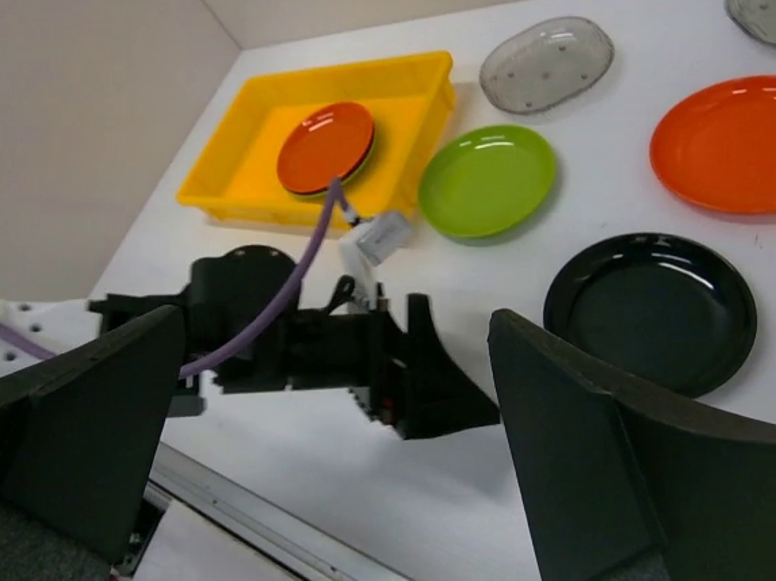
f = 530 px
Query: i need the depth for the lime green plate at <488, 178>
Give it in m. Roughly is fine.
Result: It's about 0.58 m away.
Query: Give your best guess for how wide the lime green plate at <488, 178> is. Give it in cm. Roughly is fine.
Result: Approximately 15 cm.
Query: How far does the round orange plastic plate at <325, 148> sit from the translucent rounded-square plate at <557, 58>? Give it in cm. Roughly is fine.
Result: About 31 cm apart.
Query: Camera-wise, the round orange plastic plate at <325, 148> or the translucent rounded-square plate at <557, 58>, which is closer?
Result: The translucent rounded-square plate is nearer the lens.
